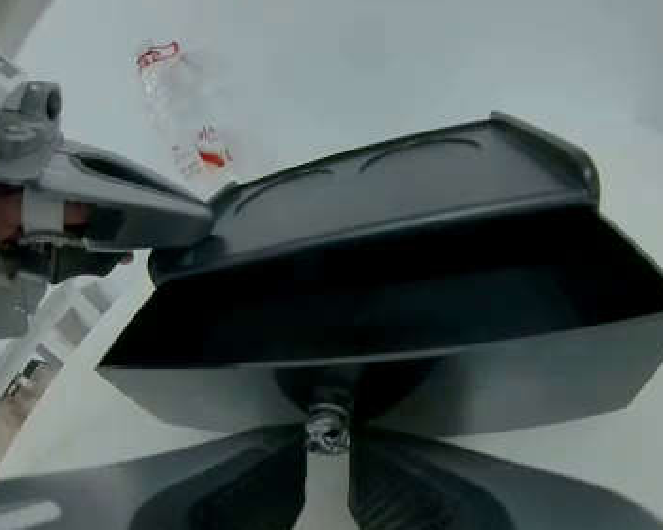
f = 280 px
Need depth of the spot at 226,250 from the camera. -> 6.1 inches
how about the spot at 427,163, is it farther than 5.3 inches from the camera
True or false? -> true
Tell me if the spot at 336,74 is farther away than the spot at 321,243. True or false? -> true
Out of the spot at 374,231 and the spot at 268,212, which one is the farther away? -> the spot at 268,212
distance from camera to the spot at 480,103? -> 14.4 inches
